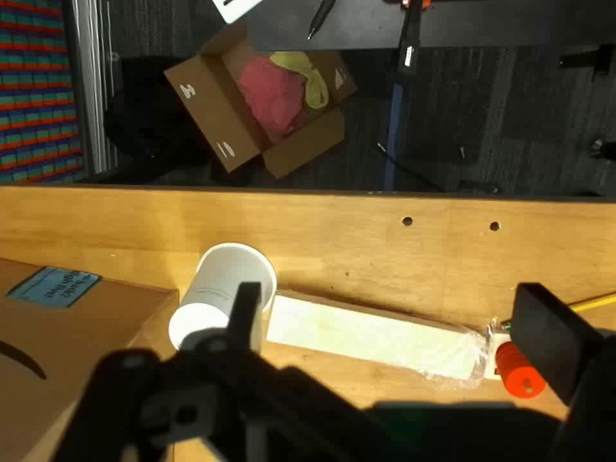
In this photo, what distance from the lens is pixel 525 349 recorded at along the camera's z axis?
0.509 ft

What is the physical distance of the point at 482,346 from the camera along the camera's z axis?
1.544 feet

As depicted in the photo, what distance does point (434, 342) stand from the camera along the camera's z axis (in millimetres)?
470

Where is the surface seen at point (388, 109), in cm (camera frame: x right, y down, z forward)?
(23.3, -35.2, 137.2)

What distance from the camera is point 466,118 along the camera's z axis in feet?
4.45

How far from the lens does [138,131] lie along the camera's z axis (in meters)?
1.35

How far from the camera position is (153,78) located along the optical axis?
131.0cm

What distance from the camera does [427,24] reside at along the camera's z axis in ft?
1.63

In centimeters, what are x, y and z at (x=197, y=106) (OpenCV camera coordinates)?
(-27.3, -30.8, 116.7)

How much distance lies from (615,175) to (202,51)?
1.20 metres

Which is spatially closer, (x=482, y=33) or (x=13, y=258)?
(x=482, y=33)

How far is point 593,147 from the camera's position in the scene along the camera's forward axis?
134.6cm

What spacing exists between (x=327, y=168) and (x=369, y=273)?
1.00 metres

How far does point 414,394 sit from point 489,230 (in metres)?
0.20

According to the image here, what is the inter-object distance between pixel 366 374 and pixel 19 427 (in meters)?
0.33

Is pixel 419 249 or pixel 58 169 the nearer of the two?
pixel 419 249

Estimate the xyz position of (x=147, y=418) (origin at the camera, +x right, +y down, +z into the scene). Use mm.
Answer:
(-33, 39, 97)

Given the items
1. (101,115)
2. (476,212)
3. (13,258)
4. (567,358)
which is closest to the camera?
(567,358)

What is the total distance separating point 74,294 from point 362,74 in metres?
1.08

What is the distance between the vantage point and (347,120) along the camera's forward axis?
139.8 centimetres

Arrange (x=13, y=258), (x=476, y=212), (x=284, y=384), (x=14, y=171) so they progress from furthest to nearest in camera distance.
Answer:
1. (x=14, y=171)
2. (x=13, y=258)
3. (x=476, y=212)
4. (x=284, y=384)

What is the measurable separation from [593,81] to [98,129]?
4.604ft

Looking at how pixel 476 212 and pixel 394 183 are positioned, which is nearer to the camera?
pixel 476 212
